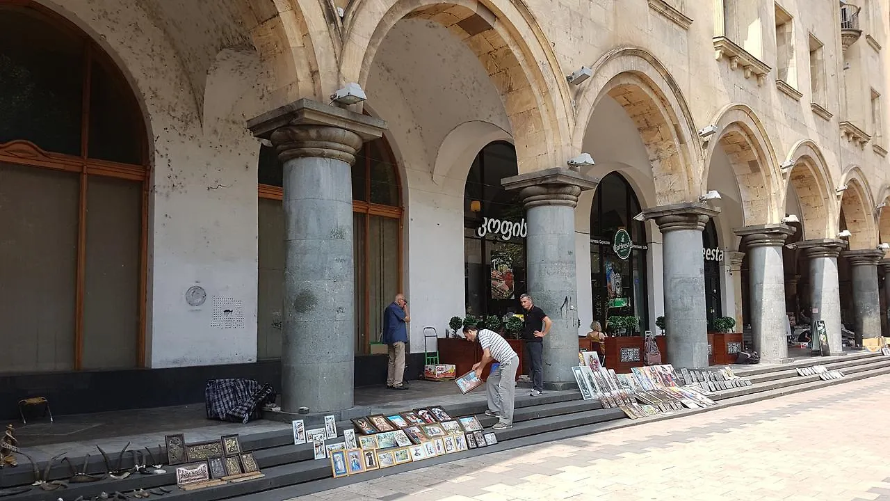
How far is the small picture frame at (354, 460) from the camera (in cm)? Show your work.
Edges: (353, 449), (356, 473)
True span ~ 22.6 cm
Span in pixels = sqrt((356 - 353)**2 + (473 - 449)**2) = 24 px
Focal length ~ 680 px
Distance = focal length * true span / span in pixels = 680 * 22.6 / 24 = 640.3 cm
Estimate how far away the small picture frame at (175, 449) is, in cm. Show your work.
Edges: (173, 434), (178, 464)
True span ~ 25.8 cm
Span in pixels = sqrt((178 - 173)**2 + (464 - 434)**2) = 30 px
Distance = focal length * true span / span in pixels = 680 * 25.8 / 30 = 584.8 cm
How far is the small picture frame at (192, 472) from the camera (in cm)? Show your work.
Edges: (175, 476), (208, 469)
True span ~ 26.8 cm
Span in pixels = sqrt((208 - 175)**2 + (476 - 469)**2) = 34 px
Distance = focal length * true span / span in pixels = 680 * 26.8 / 34 = 536.0 cm
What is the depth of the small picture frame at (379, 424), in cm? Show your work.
Edges: (367, 417), (394, 429)
True span ~ 30.1 cm
Span in pixels = sqrt((394 - 367)**2 + (429 - 417)**2) = 30 px
Distance = focal length * true span / span in pixels = 680 * 30.1 / 30 = 682.3 cm
